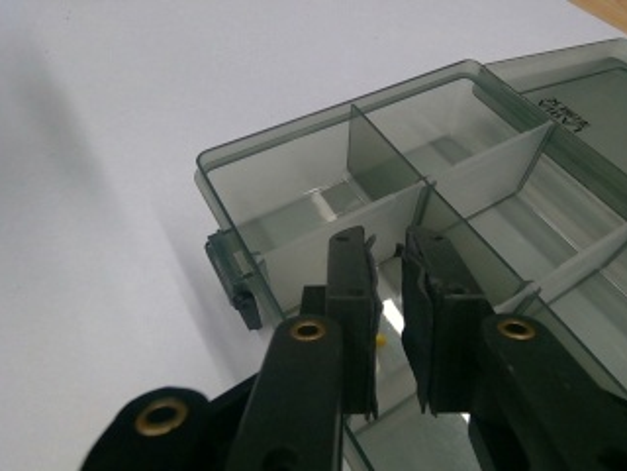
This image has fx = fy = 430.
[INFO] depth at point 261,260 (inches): 4.9
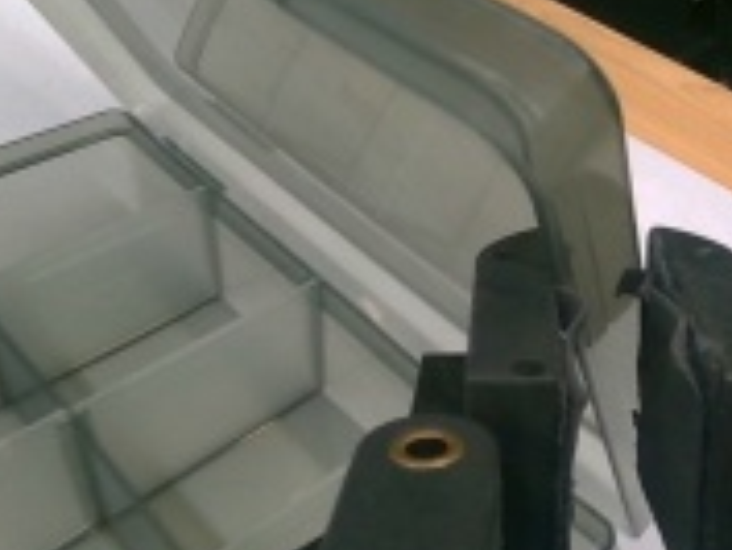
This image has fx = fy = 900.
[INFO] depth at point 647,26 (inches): 58.4
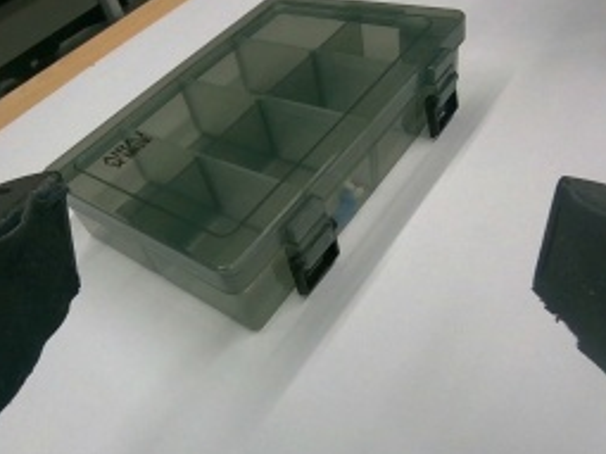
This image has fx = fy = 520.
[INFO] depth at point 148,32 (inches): 18.1
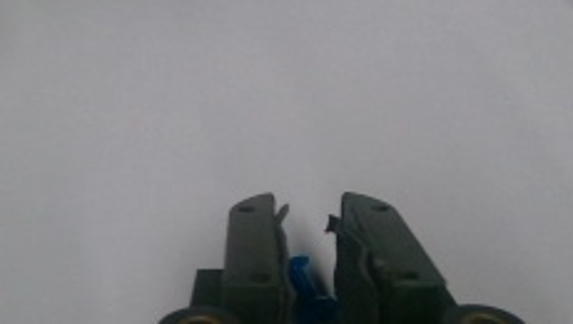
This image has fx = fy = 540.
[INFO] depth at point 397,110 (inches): 5.4
